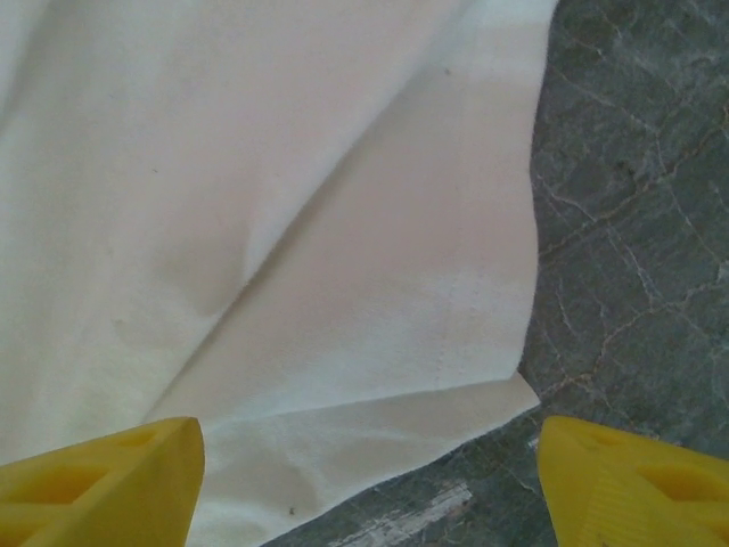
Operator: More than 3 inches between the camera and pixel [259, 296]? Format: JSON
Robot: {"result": true}
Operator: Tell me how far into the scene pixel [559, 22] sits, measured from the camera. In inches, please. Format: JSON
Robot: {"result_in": 5.0}
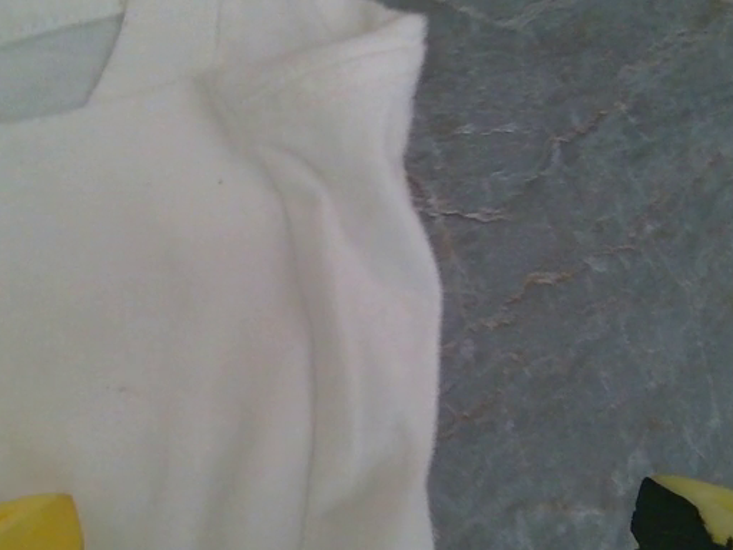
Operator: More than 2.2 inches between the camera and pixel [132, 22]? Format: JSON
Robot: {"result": true}
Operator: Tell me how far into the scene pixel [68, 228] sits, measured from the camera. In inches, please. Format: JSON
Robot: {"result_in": 4.5}
